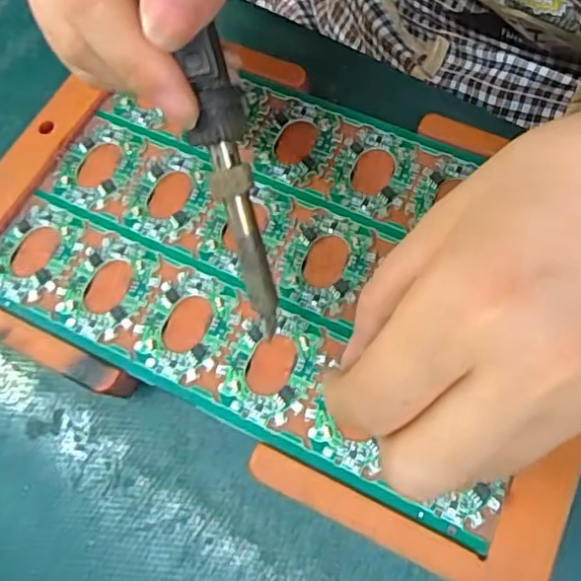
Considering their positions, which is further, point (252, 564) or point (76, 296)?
point (76, 296)

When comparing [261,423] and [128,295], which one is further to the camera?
[128,295]

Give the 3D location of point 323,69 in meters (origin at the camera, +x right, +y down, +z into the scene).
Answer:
(0.014, -0.097, 0.253)

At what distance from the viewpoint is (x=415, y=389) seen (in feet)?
0.47

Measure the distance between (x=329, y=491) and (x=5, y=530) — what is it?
108 millimetres

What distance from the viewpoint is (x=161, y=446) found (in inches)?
9.09

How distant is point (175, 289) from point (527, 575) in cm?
14.6

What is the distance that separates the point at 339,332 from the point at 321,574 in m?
0.07

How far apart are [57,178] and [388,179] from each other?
0.432 ft

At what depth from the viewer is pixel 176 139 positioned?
0.828ft

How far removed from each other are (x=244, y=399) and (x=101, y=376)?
48 mm

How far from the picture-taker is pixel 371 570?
0.20m

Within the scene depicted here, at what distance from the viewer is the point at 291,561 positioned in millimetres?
210

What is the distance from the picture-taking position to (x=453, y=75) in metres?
0.30

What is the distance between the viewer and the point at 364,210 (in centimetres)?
22.4

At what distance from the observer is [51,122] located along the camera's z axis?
0.860 ft

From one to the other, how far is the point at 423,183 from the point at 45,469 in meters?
0.16

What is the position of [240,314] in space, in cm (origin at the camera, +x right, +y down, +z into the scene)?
(-1.5, 0.6, 22.5)

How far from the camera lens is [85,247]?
0.25m

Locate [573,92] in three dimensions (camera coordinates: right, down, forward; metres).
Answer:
(0.141, -0.098, 0.267)
